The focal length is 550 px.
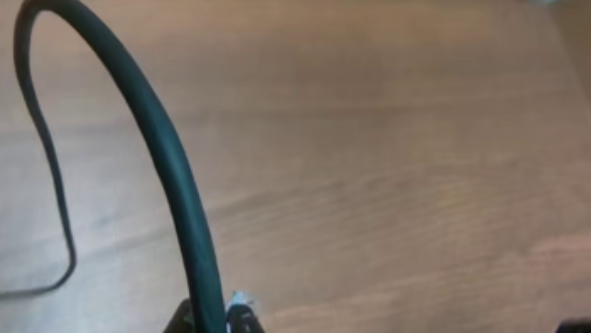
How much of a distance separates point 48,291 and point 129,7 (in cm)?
30.8

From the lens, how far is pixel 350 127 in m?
0.673

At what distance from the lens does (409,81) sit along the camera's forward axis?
0.747m

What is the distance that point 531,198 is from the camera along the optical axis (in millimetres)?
786

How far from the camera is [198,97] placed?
0.586 metres

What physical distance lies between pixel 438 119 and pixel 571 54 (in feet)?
1.138

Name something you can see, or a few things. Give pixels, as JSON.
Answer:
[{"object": "cable", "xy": [137, 98]}]

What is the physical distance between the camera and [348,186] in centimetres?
64.5

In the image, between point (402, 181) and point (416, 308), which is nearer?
point (416, 308)

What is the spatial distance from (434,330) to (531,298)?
163mm

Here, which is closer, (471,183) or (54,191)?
(54,191)

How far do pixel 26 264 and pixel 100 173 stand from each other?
0.107 meters

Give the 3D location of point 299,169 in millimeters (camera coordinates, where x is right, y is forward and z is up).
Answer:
(3, 620, -3)

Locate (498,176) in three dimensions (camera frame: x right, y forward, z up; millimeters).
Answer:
(267, 771, -12)

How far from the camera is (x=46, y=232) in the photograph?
0.469 m

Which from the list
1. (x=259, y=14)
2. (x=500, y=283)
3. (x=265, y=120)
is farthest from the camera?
(x=500, y=283)

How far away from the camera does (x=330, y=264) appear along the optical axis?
60.2cm

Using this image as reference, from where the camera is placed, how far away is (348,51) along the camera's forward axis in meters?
0.711
